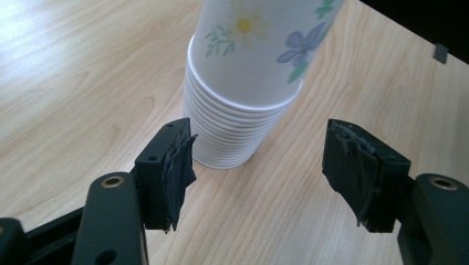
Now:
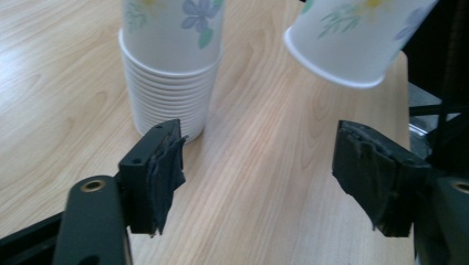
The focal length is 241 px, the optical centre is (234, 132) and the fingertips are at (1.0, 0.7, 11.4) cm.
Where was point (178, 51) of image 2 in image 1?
[262, 85]
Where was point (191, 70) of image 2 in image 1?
[267, 105]
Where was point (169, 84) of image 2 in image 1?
[237, 116]
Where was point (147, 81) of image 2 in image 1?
[212, 108]
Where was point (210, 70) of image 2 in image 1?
[287, 103]
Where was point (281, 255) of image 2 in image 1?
out of view
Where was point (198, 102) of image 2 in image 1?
[261, 132]
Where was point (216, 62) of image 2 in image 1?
[295, 93]
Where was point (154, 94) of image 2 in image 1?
[215, 121]
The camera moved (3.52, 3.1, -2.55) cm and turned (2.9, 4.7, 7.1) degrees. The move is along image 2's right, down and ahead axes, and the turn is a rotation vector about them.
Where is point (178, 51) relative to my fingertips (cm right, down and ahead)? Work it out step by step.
Same point in image 1: (262, 85)
Lens distortion: small
With the camera's turn undone = (262, 85) rotated by (-2.9, -4.7, -7.1) degrees = (237, 96)
Shift in x = 237 − 178 = 59 px
Pixels from centre = 237 − 234 = 3 px
Depth = (focal length × move right − pixels from centre × move ahead) ÷ shift = (241 × 3.52 − 3 × (-2.55)) ÷ 59 = (848.32 − (-7.65)) ÷ 59 = 855.97 ÷ 59 = 14.5 cm
Right of the camera = (x − centre x) × depth ÷ focal length = (178 − 234) × 14.5 ÷ 241 = -3.4 cm
Down from the camera = (y − centre y) × depth ÷ focal length = (51 − 132) × 14.5 ÷ 241 = -4.9 cm
Offset = (right, down, depth) − fingertips = (-3.4, -4.9, 14.5) − (1.0, 0.7, 11.4) = (-4.4, -5.6, 3.1) cm
Is that point where the fingertips would close? no
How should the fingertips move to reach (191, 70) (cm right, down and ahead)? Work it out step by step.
Same point in image 1: (267, 105)
Lens distortion: small
With the camera's turn undone = (267, 105) rotated by (-2.9, -4.7, -7.1) degrees = (244, 115)
Shift in x = 244 − 191 = 53 px
Pixels from centre = 244 − 234 = 10 px
Depth = (focal length × move right − pixels from centre × move ahead) ÷ shift = (241 × 3.52 − 10 × (-2.55)) ÷ 53 = (848.32 − (-25.5)) ÷ 53 = 873.82 ÷ 53 = 16.5 cm
Right of the camera = (x − centre x) × depth ÷ focal length = (191 − 234) × 16.5 ÷ 241 = -2.9 cm
Down from the camera = (y − centre y) × depth ÷ focal length = (70 − 132) × 16.5 ÷ 241 = -4.2 cm
Offset = (right, down, depth) − fingertips = (-2.9, -4.2, 16.5) − (1.0, 0.7, 11.4) = (-3.9, -4.9, 5.1) cm
Is that point where the fingertips would close? no
